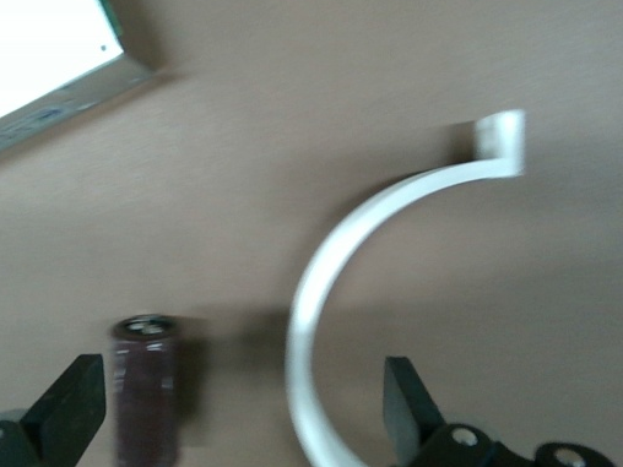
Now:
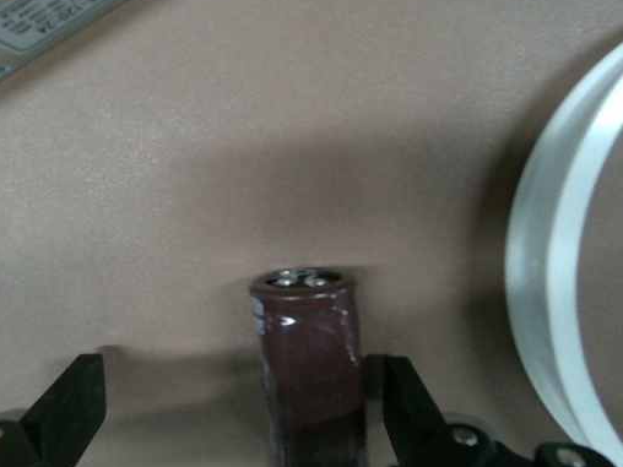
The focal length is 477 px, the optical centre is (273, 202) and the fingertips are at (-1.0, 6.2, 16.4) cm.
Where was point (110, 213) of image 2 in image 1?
[30, 268]
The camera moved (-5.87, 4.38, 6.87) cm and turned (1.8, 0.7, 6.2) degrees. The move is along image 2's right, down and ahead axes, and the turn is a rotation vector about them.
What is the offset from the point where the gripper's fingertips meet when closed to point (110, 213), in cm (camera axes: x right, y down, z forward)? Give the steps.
Same point in image 1: (30, 268)
Lens distortion: small
Without the rotation = (30, 268) rotated by (-1.8, -0.7, -6.2) degrees = (31, 310)
Parallax in y = 310 - 213 = 97 px
Pixels from centre = 310 - 202 = 108 px
Depth = (focal length * move down - pixels from centre * move ahead) / parallax = (477 * 4.38 - 108 * 6.87) / 97 = (2089.26 - 741.96) / 97 = 1347.3 / 97 = 13.9 cm
Right of the camera = (x - centre x) * depth / focal length = (110 - 273) * 13.9 / 477 = -4.7 cm
Down from the camera = (y - centre y) * depth / focal length = (213 - 202) * 13.9 / 477 = 0.3 cm
From the fingertips = (right, down, depth) - fingertips = (-4.7, 0.3, 13.9) - (-1.0, 6.2, 16.4) = (-3.7, -5.9, -2.5) cm
Would closing now pinch that exact spot? no
